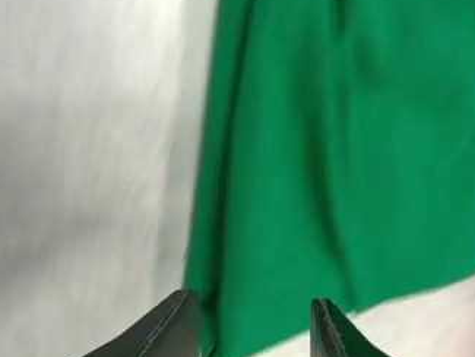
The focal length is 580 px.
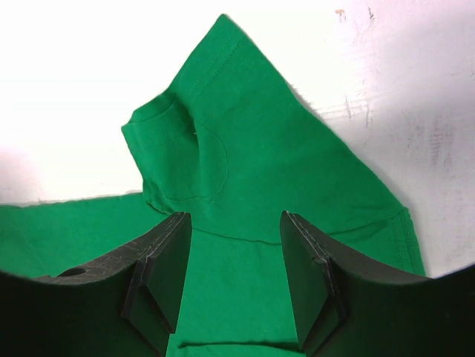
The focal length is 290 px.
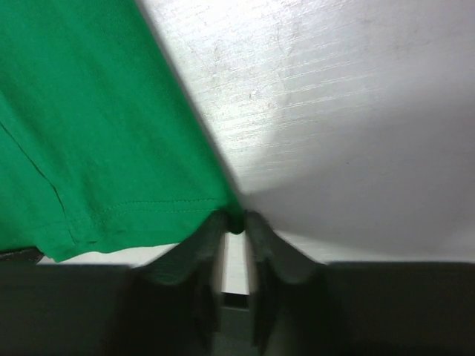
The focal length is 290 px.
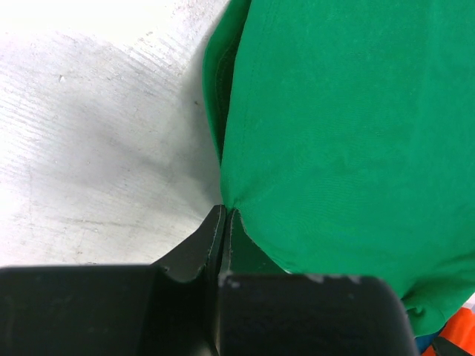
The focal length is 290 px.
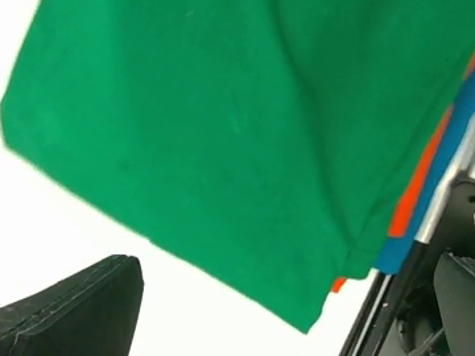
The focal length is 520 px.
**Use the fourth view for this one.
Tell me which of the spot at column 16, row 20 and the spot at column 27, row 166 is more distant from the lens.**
the spot at column 27, row 166

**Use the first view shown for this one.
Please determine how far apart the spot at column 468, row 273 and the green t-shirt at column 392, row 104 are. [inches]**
5.4 inches

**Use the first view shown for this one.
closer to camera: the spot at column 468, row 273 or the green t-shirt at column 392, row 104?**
the green t-shirt at column 392, row 104

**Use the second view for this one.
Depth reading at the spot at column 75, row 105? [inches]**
10.7 inches

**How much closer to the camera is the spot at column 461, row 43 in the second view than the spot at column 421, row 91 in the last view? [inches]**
5.2 inches

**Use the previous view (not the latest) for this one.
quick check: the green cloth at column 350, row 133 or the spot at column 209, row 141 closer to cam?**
the spot at column 209, row 141

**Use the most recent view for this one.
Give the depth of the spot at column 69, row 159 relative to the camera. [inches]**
13.0 inches

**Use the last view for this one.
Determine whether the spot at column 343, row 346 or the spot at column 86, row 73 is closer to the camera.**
the spot at column 86, row 73

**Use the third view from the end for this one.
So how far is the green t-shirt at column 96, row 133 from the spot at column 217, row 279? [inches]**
4.4 inches

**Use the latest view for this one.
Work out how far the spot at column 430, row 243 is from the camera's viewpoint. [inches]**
13.2 inches

